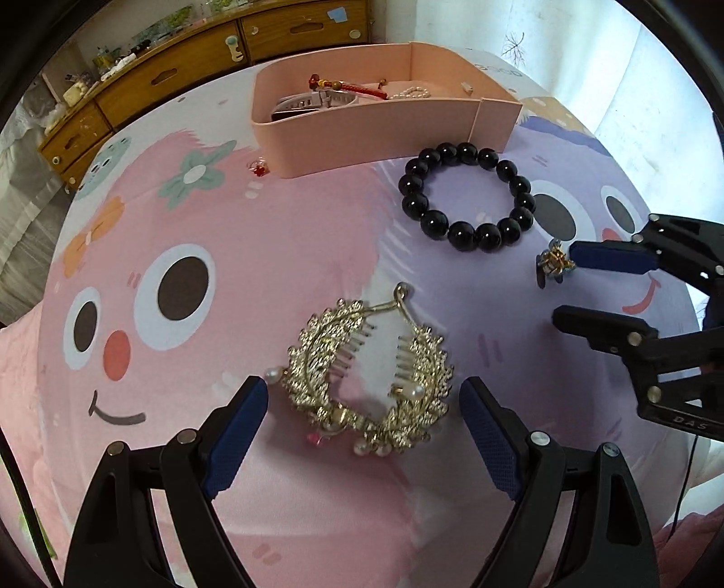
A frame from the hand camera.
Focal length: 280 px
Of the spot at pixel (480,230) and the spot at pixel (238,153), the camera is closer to the spot at pixel (480,230).
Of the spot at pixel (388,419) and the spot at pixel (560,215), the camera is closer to the spot at pixel (388,419).
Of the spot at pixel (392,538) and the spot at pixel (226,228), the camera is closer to the spot at pixel (392,538).
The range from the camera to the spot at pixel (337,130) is 0.137 m.
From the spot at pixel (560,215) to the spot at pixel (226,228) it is 0.224 m.
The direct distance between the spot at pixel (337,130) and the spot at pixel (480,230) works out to 0.098 m.
